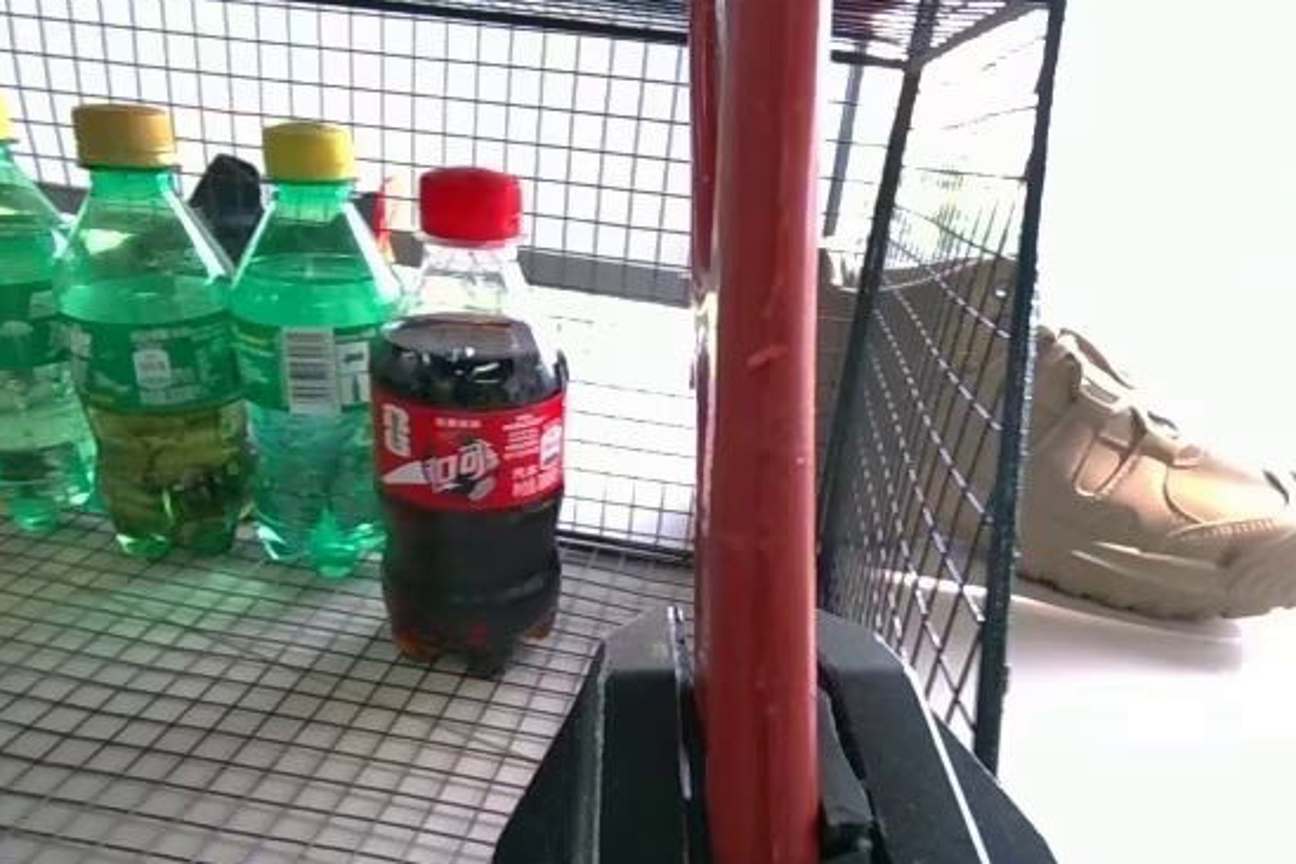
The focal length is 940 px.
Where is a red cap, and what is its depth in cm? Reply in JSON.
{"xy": [473, 206], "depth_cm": 26.1}
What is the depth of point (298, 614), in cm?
33.0
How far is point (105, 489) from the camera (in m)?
0.342
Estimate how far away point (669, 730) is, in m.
0.069
